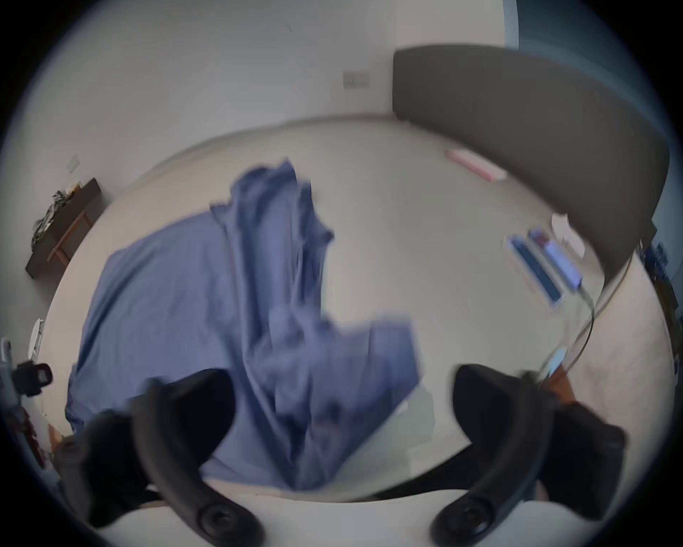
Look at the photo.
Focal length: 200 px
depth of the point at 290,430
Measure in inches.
roughly 5.5 in
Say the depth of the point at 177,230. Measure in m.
roughly 0.327 m
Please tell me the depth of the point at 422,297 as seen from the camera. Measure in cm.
roughly 23.2 cm
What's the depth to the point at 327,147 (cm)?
roughly 58.5 cm
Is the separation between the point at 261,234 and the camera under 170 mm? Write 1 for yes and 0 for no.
0
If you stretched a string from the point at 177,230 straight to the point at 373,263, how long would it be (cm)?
roughly 39.2 cm
